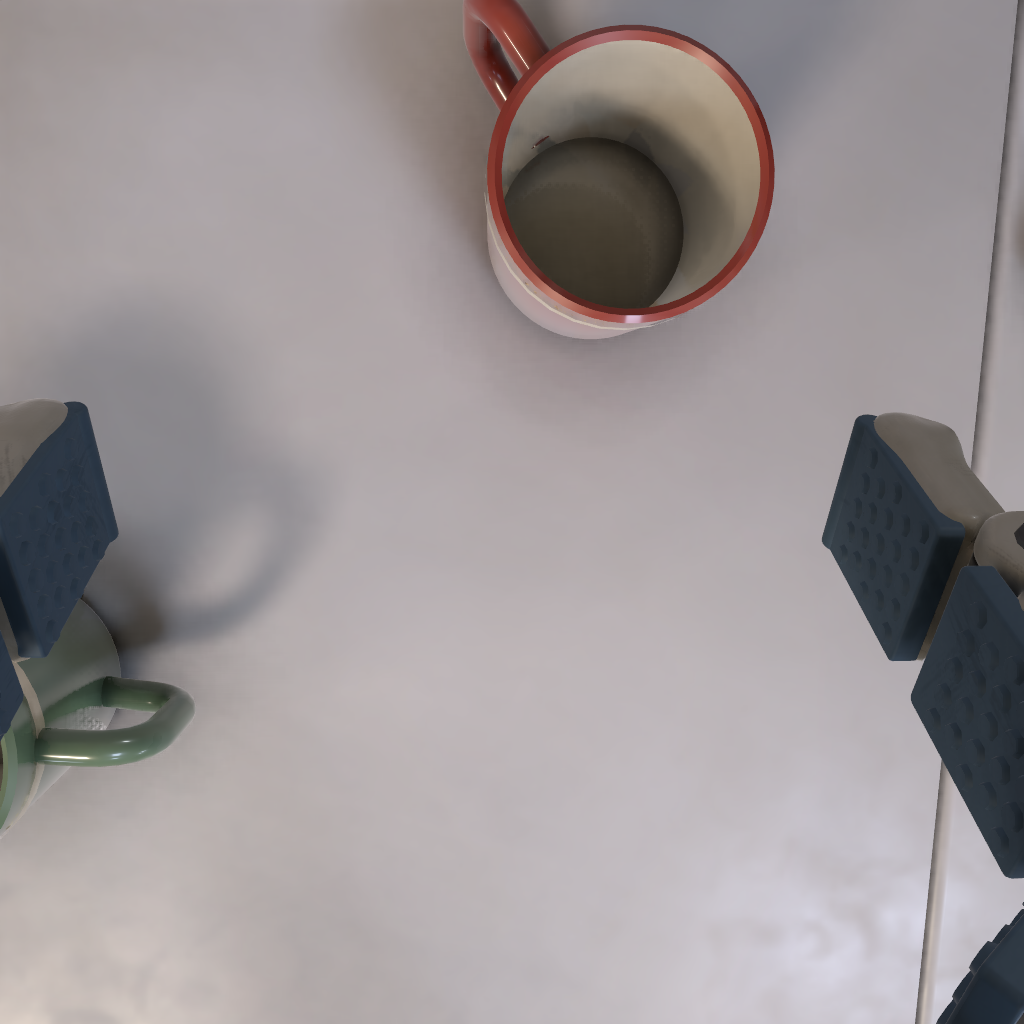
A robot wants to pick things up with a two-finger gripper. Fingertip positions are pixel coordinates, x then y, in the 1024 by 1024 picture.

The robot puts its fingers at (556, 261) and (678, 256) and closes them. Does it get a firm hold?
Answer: No

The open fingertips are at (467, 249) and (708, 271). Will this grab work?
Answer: Yes

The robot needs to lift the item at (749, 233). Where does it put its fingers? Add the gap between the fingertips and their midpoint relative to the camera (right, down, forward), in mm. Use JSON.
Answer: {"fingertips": [[467, 238], [707, 268]], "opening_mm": 90, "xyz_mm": [28, -96, 354]}

